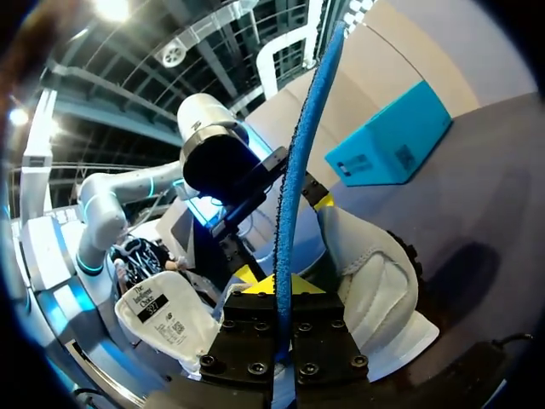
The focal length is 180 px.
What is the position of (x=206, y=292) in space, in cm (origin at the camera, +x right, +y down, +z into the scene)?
(-110.3, 117.1, 216.7)

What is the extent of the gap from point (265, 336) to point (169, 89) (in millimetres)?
5033

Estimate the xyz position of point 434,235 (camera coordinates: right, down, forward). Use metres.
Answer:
(0.170, 0.029, 0.149)

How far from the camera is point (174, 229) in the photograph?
235.4cm

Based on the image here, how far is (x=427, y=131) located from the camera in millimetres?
286

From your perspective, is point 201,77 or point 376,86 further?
point 201,77

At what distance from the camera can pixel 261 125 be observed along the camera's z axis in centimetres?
193.1

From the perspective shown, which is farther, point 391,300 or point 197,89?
point 197,89

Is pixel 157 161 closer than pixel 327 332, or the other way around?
pixel 327 332

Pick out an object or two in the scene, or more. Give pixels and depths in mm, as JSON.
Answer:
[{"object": "insole", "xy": [298, 163], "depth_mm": 70}]

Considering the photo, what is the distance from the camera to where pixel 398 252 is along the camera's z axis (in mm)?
90

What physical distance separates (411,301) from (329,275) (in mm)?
67

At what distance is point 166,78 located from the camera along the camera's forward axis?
103.52 inches

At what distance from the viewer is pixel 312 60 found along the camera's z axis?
165.35 inches

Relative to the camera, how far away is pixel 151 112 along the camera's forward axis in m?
3.136

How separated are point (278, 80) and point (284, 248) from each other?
6.152 metres

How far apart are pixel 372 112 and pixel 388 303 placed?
2397 mm

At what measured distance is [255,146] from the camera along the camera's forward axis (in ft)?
6.021
